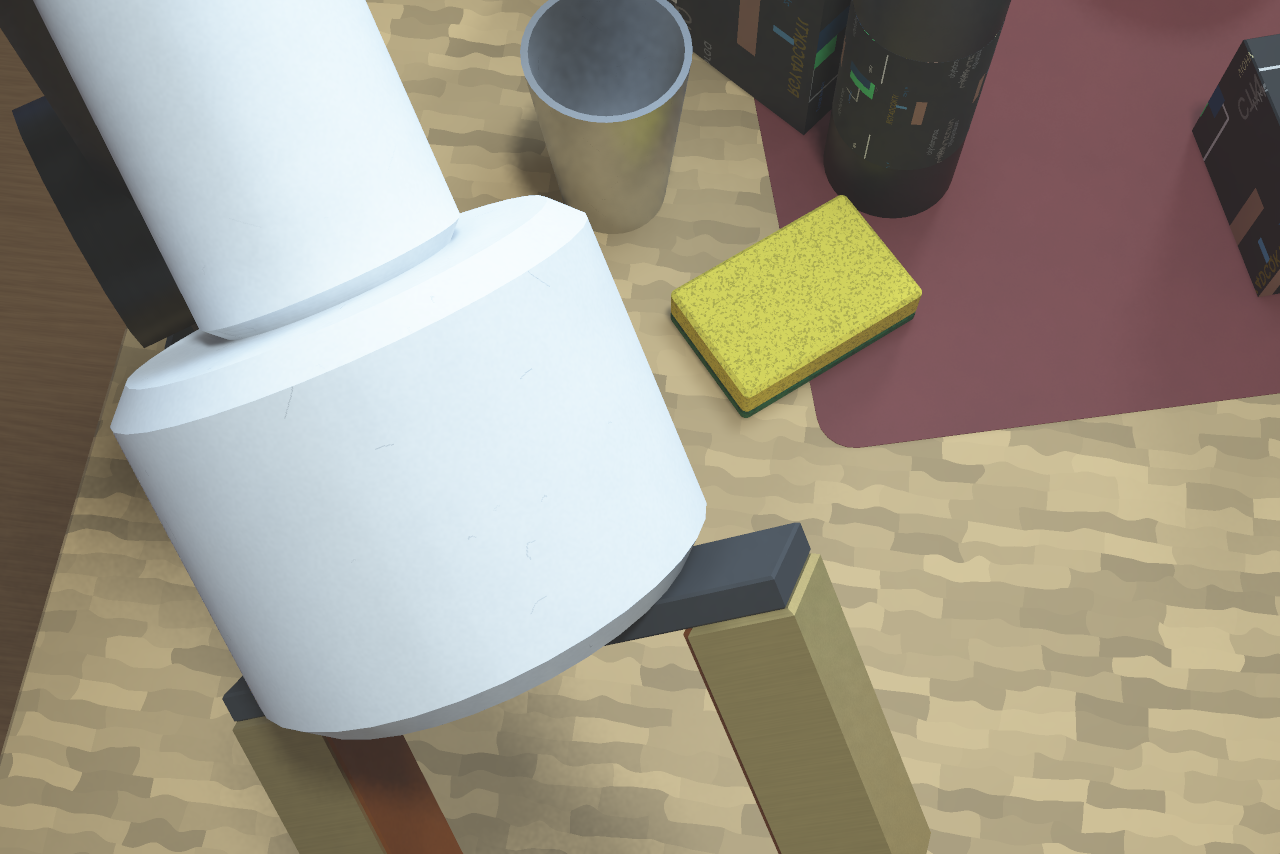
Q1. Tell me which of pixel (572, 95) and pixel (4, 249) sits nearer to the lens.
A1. pixel (572, 95)

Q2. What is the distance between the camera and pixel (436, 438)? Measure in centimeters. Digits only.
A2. 21.3

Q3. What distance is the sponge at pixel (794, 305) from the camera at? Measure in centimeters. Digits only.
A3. 64.1

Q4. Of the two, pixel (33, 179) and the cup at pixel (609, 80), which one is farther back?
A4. pixel (33, 179)

